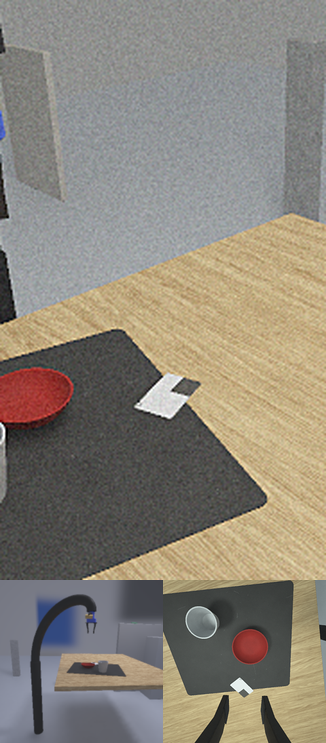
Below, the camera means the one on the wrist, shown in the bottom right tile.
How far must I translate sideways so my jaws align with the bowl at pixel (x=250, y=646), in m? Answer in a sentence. Measured sideways from the fingers, the position of the bowl at pixel (x=250, y=646) is 0.011 m right.
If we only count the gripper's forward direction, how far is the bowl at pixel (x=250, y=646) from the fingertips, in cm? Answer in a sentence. Counting only the direction the gripper points, the bowl at pixel (x=250, y=646) is ahead of the jaw tips by 27.6 cm.
